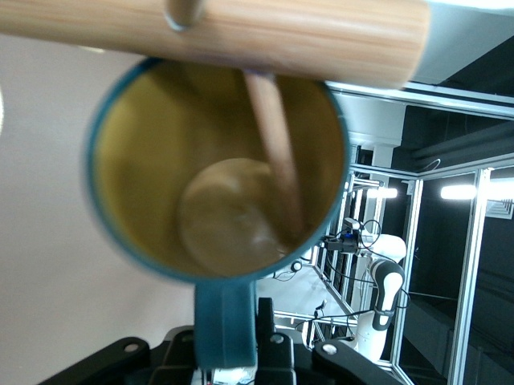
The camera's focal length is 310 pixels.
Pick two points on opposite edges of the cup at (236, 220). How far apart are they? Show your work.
True span ≈ 7.4 cm
Opposite edges: (92, 200), (321, 233)
Span in pixels = √((321 - 92)² + (233 - 200)²) = 231 px
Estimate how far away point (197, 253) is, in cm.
14.1
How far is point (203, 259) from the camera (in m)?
0.138
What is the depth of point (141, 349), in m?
0.109
